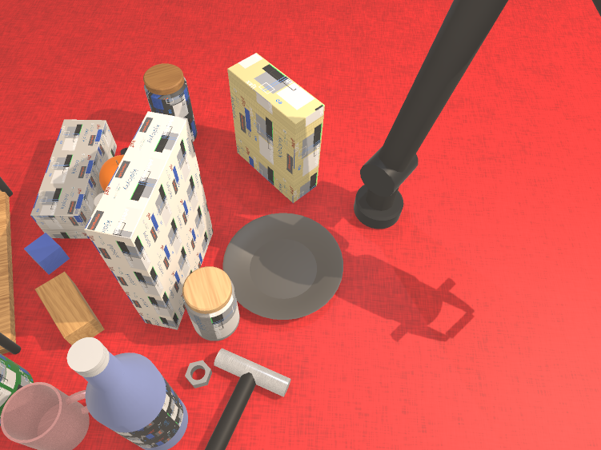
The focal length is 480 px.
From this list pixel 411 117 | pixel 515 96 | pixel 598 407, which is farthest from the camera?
pixel 515 96

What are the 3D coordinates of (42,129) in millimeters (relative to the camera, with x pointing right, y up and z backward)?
(-507, 187, -949)

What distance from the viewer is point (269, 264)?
2.627 ft

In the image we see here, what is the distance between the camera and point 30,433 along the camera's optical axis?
2.076 feet

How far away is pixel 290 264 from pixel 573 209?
536mm

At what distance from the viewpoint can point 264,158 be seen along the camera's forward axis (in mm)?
854

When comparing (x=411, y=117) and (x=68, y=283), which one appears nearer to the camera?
(x=411, y=117)

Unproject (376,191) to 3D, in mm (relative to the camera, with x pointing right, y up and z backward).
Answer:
(122, 54, -772)

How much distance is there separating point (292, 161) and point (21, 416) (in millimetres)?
513

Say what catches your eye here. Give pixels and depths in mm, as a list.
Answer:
- nut (195, 367): 699 mm
- box (73, 178): 799 mm
- hammer (239, 398): 664 mm

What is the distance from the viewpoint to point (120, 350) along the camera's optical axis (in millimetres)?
720

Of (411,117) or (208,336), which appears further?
(208,336)

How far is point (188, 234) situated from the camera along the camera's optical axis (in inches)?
27.59

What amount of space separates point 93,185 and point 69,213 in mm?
75

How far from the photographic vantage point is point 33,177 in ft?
2.906

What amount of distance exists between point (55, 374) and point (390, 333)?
0.496m

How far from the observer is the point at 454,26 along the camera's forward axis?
50.7cm

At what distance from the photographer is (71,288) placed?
0.720 meters
